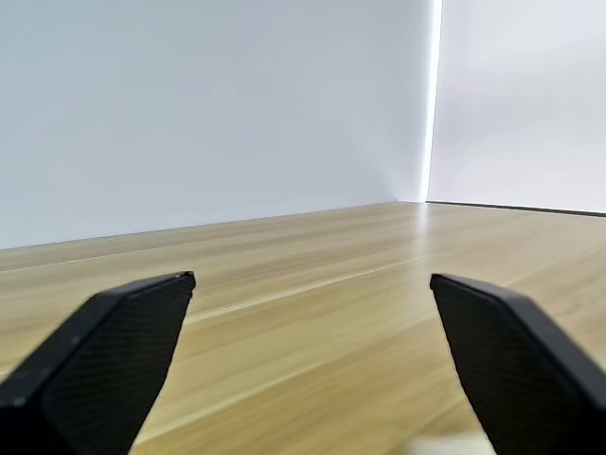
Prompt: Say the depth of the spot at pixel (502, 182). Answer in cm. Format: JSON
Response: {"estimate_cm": 76.1}

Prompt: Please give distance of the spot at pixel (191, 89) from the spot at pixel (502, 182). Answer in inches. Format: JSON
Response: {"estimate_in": 30.5}

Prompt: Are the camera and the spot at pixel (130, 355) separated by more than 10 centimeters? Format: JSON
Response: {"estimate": false}

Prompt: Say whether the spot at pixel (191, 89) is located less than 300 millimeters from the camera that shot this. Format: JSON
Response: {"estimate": false}

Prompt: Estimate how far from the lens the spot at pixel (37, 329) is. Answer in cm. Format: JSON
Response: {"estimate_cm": 25.4}

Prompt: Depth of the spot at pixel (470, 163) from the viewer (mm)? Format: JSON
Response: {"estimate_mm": 811}

